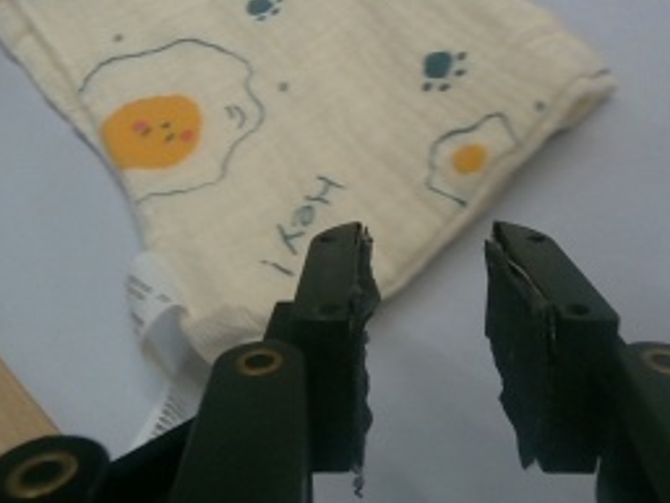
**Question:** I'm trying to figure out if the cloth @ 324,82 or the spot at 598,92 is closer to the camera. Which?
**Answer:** Closer: the spot at 598,92

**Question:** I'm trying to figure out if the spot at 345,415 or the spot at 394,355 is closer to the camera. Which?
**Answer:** Closer: the spot at 345,415

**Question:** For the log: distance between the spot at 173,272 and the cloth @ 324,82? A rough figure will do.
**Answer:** They're about 9 centimetres apart.

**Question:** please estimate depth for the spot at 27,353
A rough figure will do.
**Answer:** Somewhere near 18 centimetres.

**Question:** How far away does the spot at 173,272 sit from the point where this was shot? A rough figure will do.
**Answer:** Roughly 17 centimetres.

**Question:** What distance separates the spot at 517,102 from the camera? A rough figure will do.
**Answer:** Looks like 17 centimetres.

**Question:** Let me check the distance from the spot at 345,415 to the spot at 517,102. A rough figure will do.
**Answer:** ~13 centimetres

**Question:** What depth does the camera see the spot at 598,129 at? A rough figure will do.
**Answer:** It's 17 centimetres away.

